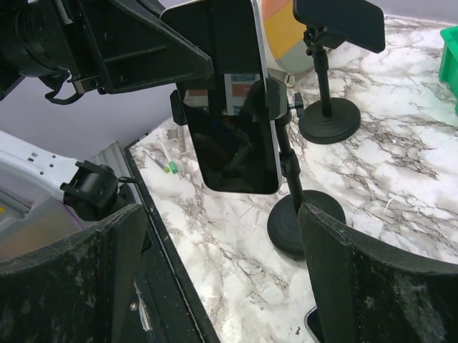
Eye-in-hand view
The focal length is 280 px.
Input: If someone blew on the stand at (331, 119) from the side facing away from the middle of the photo, which way would it drift in the image, left or right?
Output: left
Input: If you stood in front of the camera, facing it, which way, left or right, would you turn your head to look straight at the stand at (331, 119)?
Output: left
